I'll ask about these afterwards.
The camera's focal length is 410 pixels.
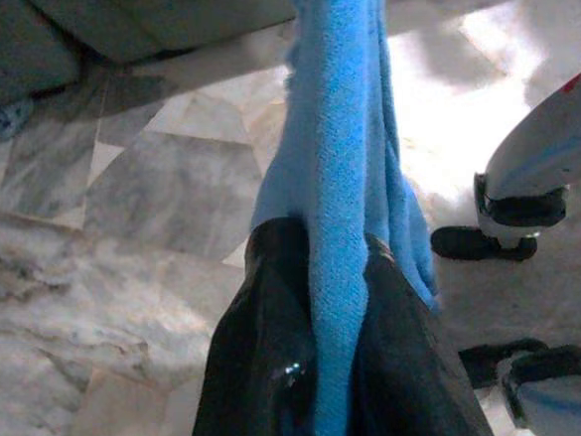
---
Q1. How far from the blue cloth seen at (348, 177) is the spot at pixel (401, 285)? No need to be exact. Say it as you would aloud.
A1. Two centimetres

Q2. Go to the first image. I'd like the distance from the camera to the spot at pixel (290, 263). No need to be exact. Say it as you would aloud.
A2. Seven centimetres

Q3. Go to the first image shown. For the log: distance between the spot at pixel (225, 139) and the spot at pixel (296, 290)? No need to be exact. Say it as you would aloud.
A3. Ninety-nine centimetres

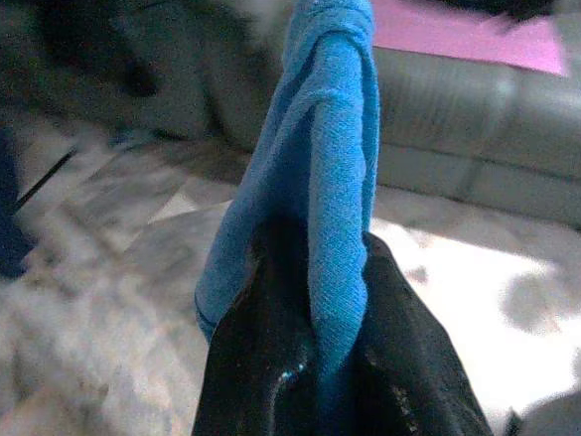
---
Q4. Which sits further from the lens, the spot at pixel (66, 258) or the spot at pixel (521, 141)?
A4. The spot at pixel (66, 258)

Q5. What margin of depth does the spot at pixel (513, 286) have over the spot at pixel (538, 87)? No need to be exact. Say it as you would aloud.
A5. Fifteen centimetres

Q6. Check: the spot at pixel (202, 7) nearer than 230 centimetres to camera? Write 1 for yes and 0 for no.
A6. 1

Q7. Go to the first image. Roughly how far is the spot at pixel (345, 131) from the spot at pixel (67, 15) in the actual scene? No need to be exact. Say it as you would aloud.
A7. One hundred eleven centimetres

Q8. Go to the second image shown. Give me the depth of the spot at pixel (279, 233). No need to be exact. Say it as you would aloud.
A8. Nine centimetres

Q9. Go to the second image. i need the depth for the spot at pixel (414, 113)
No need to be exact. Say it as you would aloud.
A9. Ninety-two centimetres

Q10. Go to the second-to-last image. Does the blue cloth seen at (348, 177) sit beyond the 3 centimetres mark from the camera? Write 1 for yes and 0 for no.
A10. 1

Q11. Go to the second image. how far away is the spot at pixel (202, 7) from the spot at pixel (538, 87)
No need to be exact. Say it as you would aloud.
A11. Seventy-seven centimetres

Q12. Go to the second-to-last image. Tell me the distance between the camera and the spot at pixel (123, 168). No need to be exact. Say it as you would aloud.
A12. One hundred six centimetres

